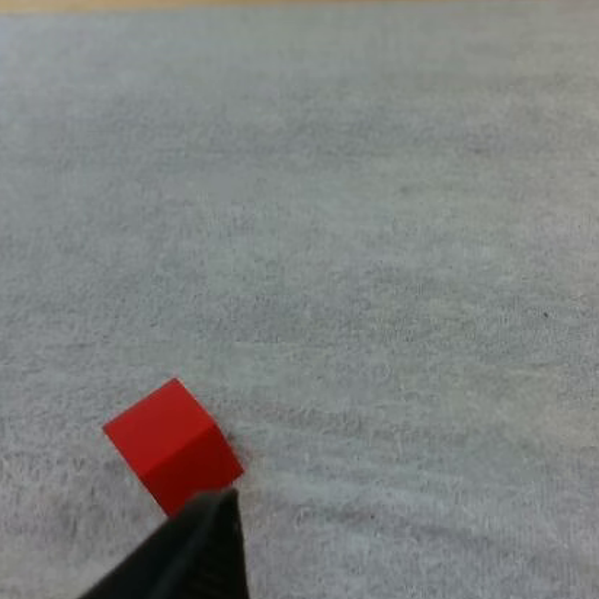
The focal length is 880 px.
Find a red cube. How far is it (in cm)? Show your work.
Pixel: (172, 441)
Opposite edges: (138, 476), (214, 420)
Size in pixels = sqrt((214 - 138)^2 + (476 - 420)^2) = 94 px
Actual size: about 3.8 cm
Distance = focal length * actual size / size in pixels = 880 * 3.8 / 94 = 35.6 cm
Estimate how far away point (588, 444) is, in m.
0.388
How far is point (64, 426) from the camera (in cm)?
44.5
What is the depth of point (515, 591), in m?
0.346
